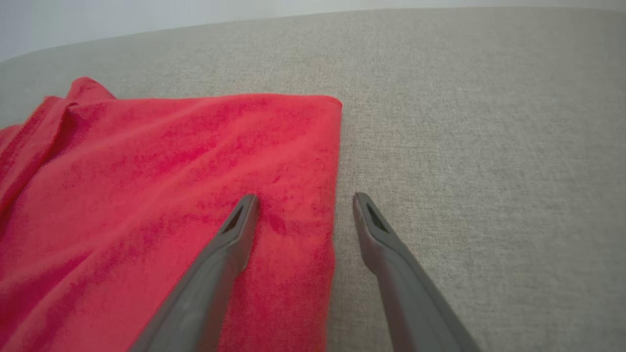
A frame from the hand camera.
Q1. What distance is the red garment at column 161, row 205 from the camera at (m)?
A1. 0.114m or so.

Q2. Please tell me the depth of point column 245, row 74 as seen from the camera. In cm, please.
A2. I'd estimate 19.8cm.

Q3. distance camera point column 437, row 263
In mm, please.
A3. Roughly 105mm from the viewpoint.

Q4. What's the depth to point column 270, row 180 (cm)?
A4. I'd say 11.9cm.

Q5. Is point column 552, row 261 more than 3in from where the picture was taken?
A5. yep

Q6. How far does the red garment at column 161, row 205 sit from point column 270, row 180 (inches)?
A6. approx 2.1in

